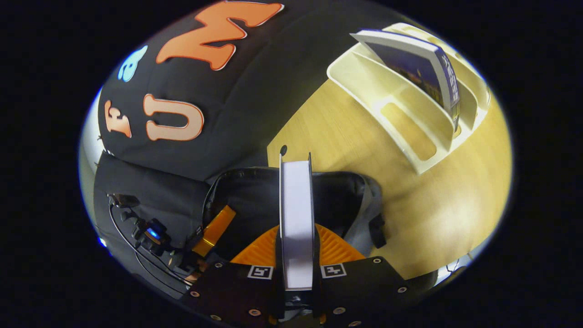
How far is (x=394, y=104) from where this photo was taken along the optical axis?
266 millimetres

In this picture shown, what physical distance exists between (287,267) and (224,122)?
2.132ft

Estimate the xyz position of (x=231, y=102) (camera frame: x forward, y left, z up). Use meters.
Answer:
(0.491, 0.246, 0.295)

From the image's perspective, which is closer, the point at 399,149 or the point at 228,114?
the point at 399,149

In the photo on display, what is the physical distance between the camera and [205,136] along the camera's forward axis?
606mm

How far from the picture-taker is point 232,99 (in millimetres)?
484

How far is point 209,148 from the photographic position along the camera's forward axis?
68.9 cm

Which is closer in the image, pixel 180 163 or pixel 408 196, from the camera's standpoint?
pixel 408 196

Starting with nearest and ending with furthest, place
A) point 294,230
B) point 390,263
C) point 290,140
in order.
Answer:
point 294,230 → point 390,263 → point 290,140

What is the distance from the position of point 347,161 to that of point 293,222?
0.31m

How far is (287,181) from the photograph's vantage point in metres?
0.15

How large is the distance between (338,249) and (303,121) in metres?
0.59

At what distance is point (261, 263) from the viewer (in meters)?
0.07

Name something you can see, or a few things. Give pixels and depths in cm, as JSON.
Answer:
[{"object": "white bookshelf", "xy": [401, 107], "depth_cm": 25.2}, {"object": "book", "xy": [296, 204], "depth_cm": 13.4}]

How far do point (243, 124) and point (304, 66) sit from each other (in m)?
0.39

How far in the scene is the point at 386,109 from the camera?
0.937ft

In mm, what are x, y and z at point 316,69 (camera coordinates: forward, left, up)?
(447, -92, 436)

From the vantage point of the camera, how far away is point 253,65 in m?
0.37
